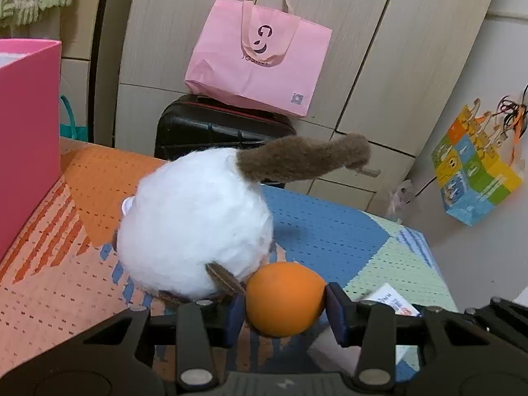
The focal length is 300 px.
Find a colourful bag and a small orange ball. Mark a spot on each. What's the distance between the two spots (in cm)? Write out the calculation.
Colourful bag: at (475, 171), depth ≈ 59.6 cm
Small orange ball: at (286, 299), depth ≈ 13.8 cm
Difference across the image ≈ 46.8 cm
Depth difference = 59.6 - 13.8 = 45.8 cm
Total distance = √(difference across the image² + depth difference²) = √(46.8² + 45.8²) = 65.5 cm
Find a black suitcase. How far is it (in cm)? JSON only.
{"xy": [219, 126], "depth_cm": 67.3}
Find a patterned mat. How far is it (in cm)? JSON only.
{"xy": [57, 273], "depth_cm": 14.0}
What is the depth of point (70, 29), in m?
0.683
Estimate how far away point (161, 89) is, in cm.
78.5
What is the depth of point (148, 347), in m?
0.080
